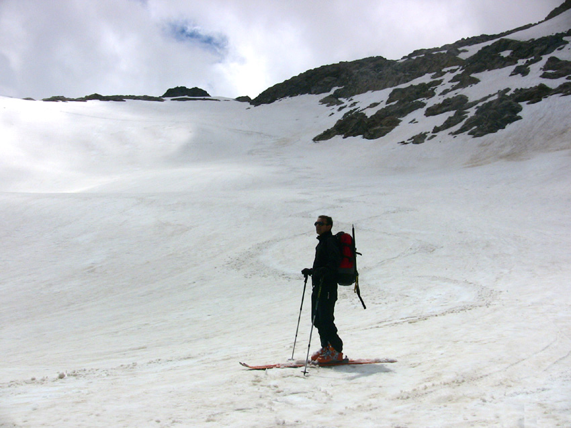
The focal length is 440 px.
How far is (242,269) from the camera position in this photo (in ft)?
41.5

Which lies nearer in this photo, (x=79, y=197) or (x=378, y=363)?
(x=378, y=363)

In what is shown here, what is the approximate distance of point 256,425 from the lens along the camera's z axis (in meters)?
3.60

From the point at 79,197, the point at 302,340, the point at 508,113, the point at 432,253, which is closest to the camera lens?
the point at 302,340

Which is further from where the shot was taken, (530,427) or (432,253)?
(432,253)

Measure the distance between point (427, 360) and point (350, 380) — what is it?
3.84ft

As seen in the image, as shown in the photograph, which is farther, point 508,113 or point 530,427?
point 508,113

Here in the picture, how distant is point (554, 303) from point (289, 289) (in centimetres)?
567

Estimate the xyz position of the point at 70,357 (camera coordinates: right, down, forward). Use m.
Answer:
(-3.41, 2.27, 7.04)

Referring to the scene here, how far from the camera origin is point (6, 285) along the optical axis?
11594mm

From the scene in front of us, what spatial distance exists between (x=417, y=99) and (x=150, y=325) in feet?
166

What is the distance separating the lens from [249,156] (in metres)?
46.9

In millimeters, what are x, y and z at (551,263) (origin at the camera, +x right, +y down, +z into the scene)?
(6946, 1279, 11547)

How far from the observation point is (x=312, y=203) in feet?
66.3

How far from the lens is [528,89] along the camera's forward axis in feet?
133

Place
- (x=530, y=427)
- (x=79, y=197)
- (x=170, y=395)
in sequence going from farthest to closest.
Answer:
(x=79, y=197) > (x=170, y=395) > (x=530, y=427)

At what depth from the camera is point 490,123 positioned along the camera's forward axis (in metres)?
37.4

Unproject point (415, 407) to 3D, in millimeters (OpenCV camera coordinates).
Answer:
(1142, 1700, 3891)

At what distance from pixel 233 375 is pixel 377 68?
7531 centimetres

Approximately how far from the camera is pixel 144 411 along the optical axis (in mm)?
3904

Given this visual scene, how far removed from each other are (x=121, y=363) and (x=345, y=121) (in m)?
49.8

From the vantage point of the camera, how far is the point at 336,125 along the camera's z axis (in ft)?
178

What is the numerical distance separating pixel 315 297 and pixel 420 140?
3772 centimetres
